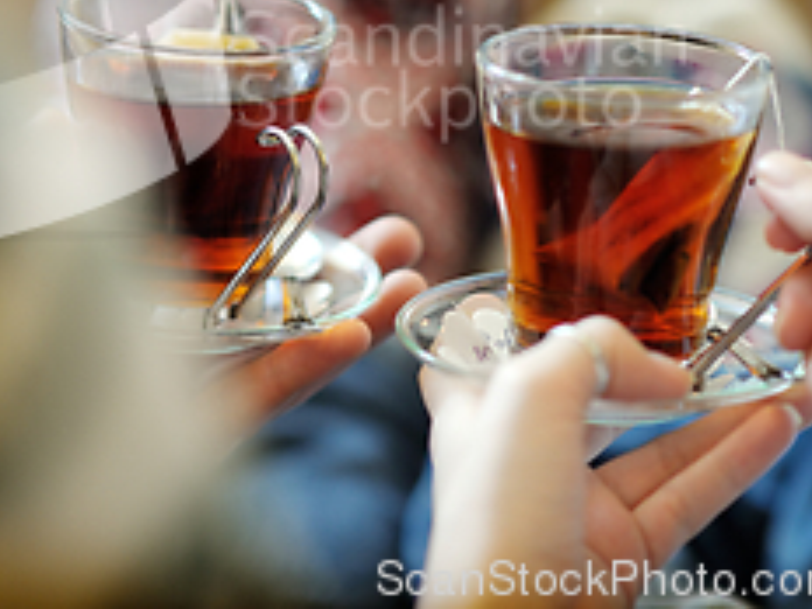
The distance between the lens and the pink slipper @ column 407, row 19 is 1004 mm.
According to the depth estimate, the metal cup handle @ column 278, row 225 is 559 mm from the camera.
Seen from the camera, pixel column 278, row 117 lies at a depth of 558 mm.
